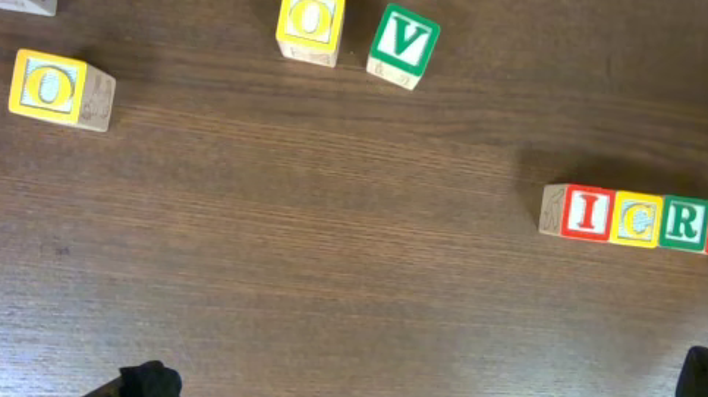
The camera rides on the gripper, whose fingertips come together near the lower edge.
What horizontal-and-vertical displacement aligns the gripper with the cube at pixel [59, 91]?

You'd go 167 millimeters left and 28 millimeters up.

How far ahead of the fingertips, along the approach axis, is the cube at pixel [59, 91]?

Something like 156 millimeters.

